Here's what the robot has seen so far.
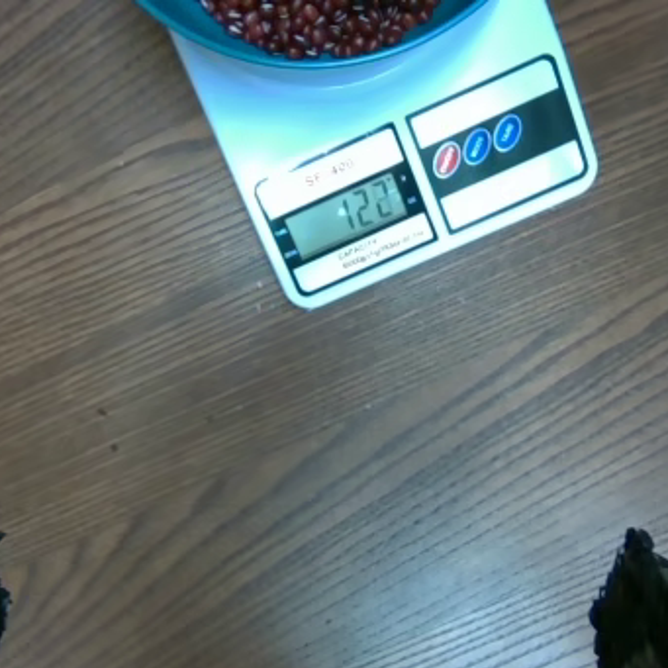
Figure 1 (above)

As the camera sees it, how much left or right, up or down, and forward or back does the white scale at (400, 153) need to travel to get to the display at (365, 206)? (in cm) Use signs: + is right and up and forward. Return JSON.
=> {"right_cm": -1.5, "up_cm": -2.2, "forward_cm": 0.6}
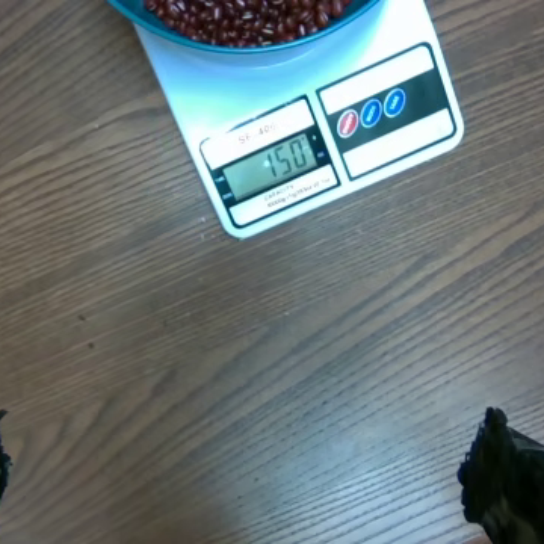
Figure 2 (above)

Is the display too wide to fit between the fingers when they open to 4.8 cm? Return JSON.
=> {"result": false}
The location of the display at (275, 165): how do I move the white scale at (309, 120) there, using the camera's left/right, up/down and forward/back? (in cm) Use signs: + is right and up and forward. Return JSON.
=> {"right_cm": -1.9, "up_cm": -2.5, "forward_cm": 0.7}
